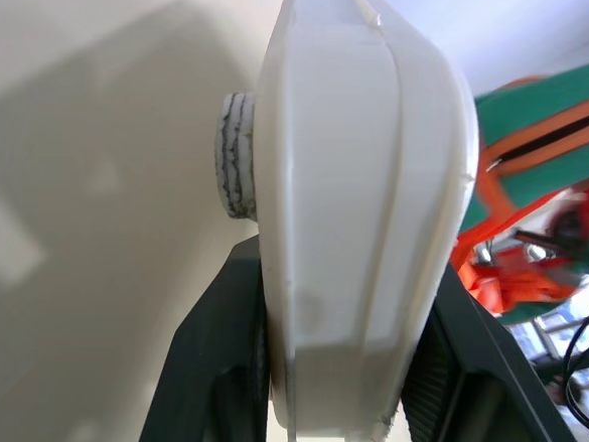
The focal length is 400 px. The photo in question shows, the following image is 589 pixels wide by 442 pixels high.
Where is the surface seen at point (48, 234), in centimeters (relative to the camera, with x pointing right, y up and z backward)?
(-5.6, -0.3, -9.0)

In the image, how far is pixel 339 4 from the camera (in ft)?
0.232

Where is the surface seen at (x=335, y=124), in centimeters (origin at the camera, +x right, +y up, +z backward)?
(0.6, 1.4, -5.5)

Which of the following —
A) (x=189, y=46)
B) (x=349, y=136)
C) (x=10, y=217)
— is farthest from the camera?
(x=189, y=46)

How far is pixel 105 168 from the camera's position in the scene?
0.355ft

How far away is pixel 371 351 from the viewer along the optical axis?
0.205ft

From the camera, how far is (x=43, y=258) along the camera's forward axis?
88 millimetres

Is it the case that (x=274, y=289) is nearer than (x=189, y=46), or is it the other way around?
(x=274, y=289)

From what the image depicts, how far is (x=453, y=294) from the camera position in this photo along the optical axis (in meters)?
0.065

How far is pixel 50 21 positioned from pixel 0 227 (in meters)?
0.061

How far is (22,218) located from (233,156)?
0.057 m

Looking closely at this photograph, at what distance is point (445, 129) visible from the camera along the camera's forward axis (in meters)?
0.056

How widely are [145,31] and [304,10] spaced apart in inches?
3.73

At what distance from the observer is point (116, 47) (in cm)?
12.5

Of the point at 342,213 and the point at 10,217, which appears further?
the point at 10,217

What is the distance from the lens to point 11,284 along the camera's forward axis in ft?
0.266

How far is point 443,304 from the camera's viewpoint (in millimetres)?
63

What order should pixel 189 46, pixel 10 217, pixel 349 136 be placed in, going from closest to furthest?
pixel 349 136
pixel 10 217
pixel 189 46

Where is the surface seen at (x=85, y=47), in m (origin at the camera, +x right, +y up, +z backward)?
(-0.061, 0.051, -0.115)

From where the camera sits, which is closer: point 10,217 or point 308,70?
point 308,70

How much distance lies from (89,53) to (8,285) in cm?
7.1

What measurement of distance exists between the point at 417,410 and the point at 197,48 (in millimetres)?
154
